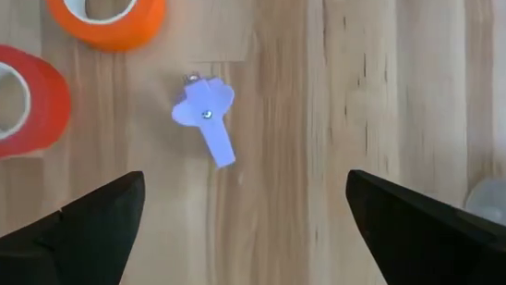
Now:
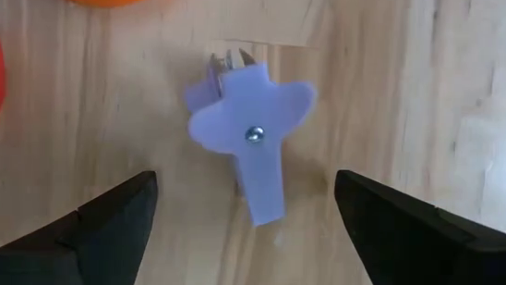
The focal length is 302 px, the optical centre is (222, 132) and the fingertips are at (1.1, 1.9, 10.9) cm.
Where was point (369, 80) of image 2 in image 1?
[286, 77]
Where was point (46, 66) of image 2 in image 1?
[92, 91]
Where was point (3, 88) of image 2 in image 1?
[69, 106]
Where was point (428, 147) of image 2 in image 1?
[329, 113]
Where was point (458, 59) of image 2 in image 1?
[342, 57]
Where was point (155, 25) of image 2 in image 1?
[153, 58]
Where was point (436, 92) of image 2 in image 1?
[330, 78]
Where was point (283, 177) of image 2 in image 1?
[231, 137]
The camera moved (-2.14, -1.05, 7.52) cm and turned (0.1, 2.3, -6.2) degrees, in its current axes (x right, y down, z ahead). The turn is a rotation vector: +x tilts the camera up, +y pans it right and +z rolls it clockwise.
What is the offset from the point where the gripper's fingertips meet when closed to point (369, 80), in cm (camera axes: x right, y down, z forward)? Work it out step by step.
Same point in image 1: (286, 77)
Lens distortion: small
Corrected for the turn = (286, 77) rotated by (-0.1, -2.3, 6.2) degrees = (279, 85)
Disparity in x = 279 - 369 = -90 px
Pixels from centre = 279 - 222 = 57 px
Depth = (focal length * move right - pixels from centre * move ahead) / disparity = (302 * (-2.14) - 57 * 7.52) / (-90) = (-646.28 - 428.64) / (-90) = -1074.92 / (-90) = 11.9 cm
Right of the camera = (x - centre x) * depth / focal length = (369 - 222) * 11.9 / 302 = 5.8 cm
Down from the camera = (y - centre y) * depth / focal length = (80 - 132) * 11.9 / 302 = -2.0 cm
From the fingertips = (right, down, depth) - fingertips = (5.8, -2.0, 11.9) - (1.1, 1.9, 10.9) = (4.7, -3.9, 1.0) cm
Between the fingers? no
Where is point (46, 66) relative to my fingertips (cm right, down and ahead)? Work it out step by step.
Same point in image 1: (92, 91)
Lens distortion: small
Corrected for the turn = (92, 91) rotated by (-0.1, -2.3, 6.2) degrees = (83, 76)
Disparity in x = 83 - 46 = 37 px
Pixels from centre = 83 - 222 = -139 px
Depth = (focal length * move right - pixels from centre * move ahead) / disparity = (302 * (-2.14) - (-139) * 7.52) / 37 = (-646.28 - (-1045.28)) / 37 = 399 / 37 = 10.8 cm
Right of the camera = (x - centre x) * depth / focal length = (46 - 222) * 10.8 / 302 = -6.3 cm
Down from the camera = (y - centre y) * depth / focal length = (66 - 132) * 10.8 / 302 = -2.4 cm
From the fingertips = (right, down, depth) - fingertips = (-6.3, -2.4, 10.8) - (1.1, 1.9, 10.9) = (-7.4, -4.3, -0.1) cm
Between the fingers? no
